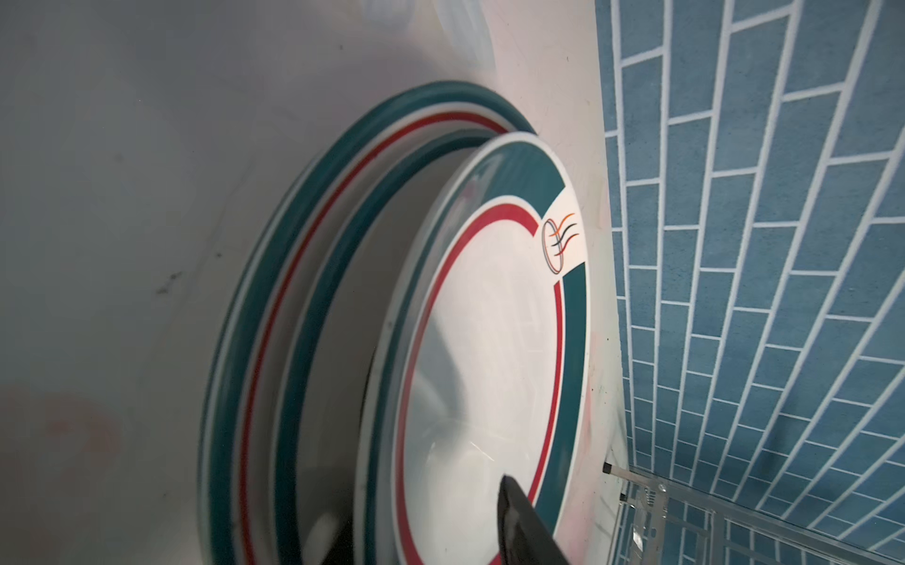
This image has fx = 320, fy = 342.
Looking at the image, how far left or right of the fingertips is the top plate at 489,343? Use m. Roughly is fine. right by 0.02 m
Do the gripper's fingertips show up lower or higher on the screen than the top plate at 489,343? lower
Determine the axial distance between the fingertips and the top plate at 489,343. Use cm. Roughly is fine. around 6 cm
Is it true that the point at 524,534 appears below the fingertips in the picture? yes
